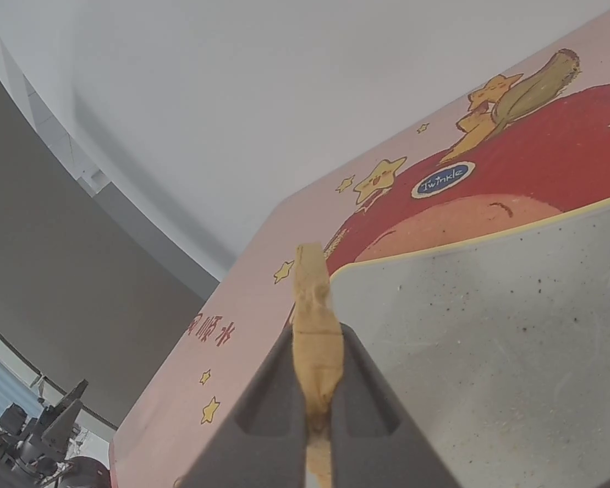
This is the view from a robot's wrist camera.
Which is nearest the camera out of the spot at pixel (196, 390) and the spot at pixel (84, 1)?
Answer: the spot at pixel (196, 390)
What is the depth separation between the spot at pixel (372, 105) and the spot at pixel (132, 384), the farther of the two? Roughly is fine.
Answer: 334 mm
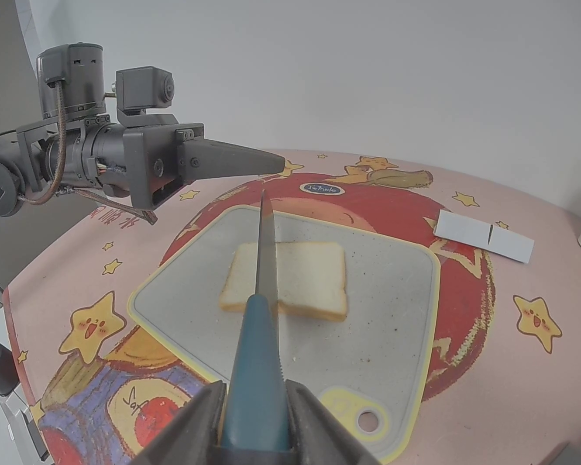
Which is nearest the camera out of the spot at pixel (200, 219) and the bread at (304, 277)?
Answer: the bread at (304, 277)
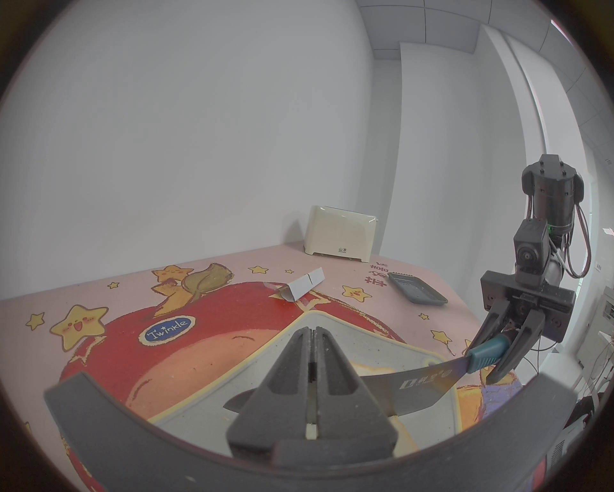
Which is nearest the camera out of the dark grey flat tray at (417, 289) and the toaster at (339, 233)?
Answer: the dark grey flat tray
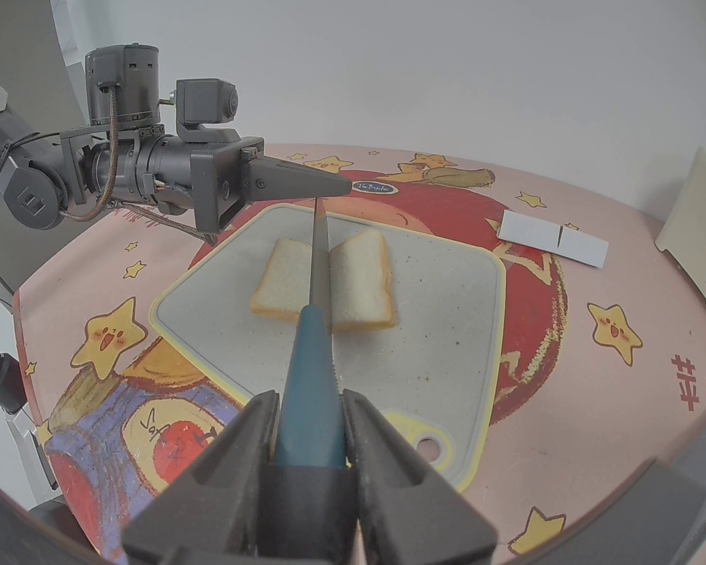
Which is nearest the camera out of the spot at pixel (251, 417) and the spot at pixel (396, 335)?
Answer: the spot at pixel (251, 417)
